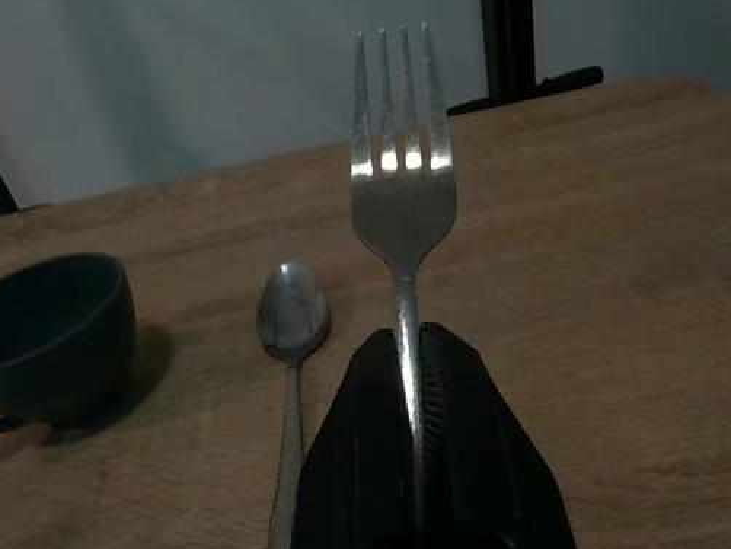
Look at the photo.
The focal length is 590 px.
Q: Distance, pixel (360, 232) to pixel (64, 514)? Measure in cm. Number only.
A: 22.1
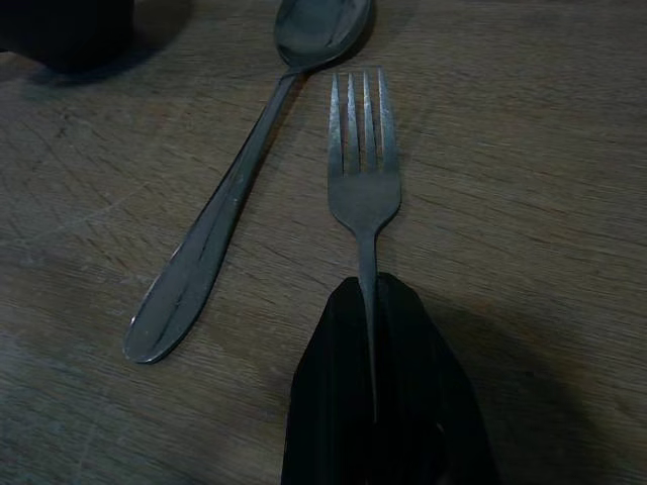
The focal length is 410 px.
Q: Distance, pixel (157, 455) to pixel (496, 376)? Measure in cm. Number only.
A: 8.5
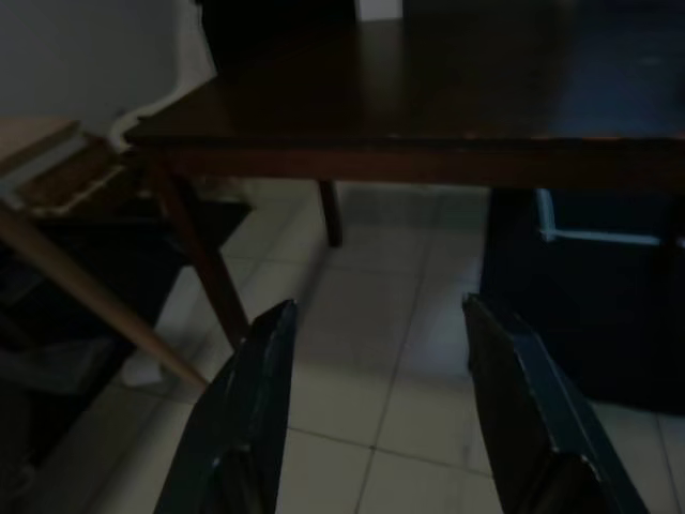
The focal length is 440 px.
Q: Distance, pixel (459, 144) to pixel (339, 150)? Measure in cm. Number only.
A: 13.3
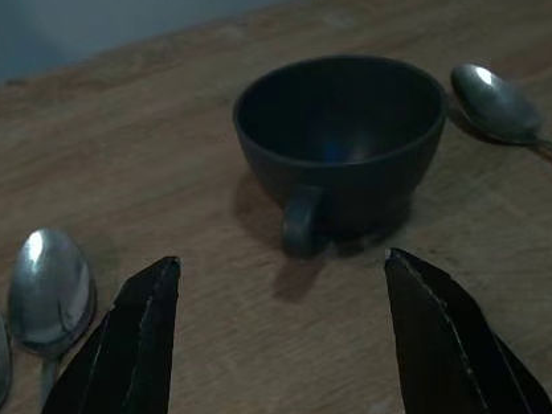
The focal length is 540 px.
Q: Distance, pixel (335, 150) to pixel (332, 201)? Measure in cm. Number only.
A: 6.8
